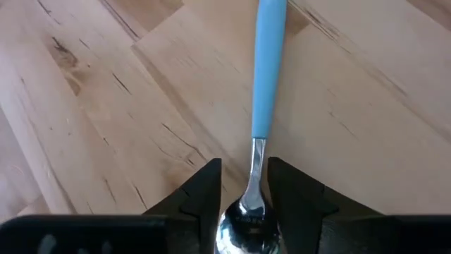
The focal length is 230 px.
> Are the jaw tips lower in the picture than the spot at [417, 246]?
nope
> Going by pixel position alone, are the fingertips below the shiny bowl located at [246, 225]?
nope
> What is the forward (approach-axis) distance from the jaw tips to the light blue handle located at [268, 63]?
9 millimetres
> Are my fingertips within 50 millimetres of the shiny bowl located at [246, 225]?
yep
